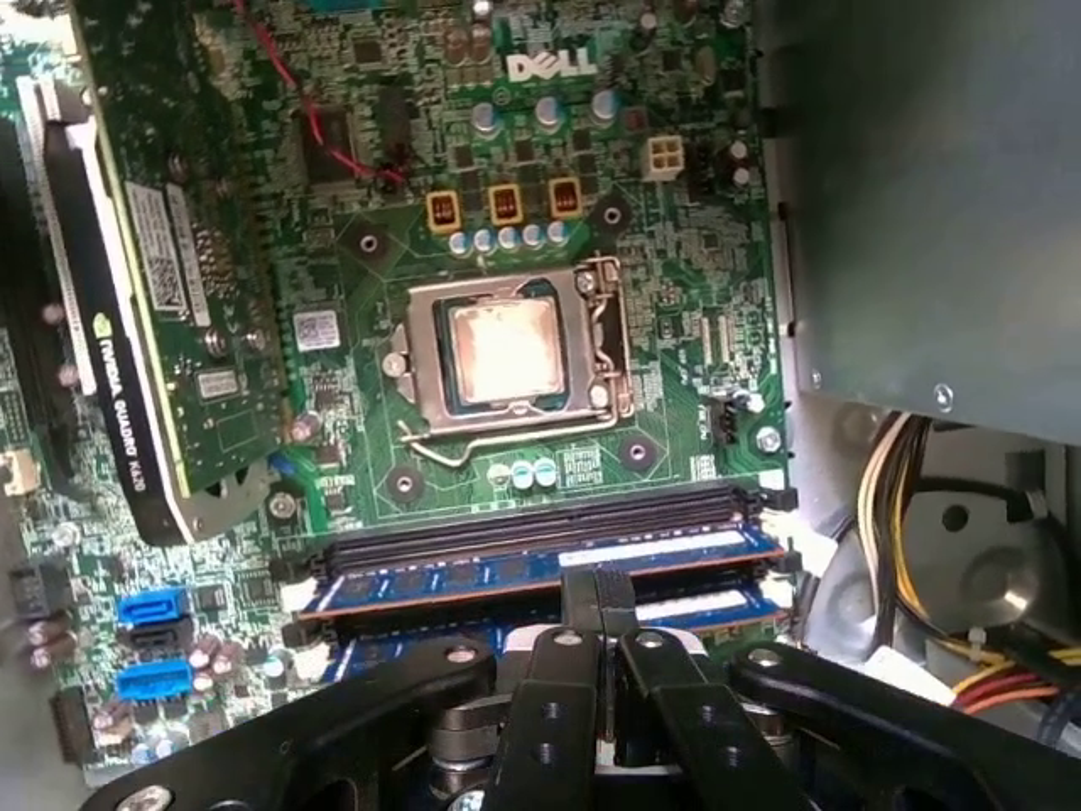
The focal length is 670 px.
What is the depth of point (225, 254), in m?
0.17
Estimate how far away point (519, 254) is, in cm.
20.6
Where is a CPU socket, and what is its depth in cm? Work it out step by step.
Pixel: (516, 355)
Edges: (395, 383), (627, 345)
Span in the image = sqrt((627 - 395)**2 + (383 - 345)**2) = 235 px
Physical span ~ 7.3 cm
Distance = focal length * physical span / span in the image = 670 * 7.3 / 235 = 20.8 cm
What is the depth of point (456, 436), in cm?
21.1
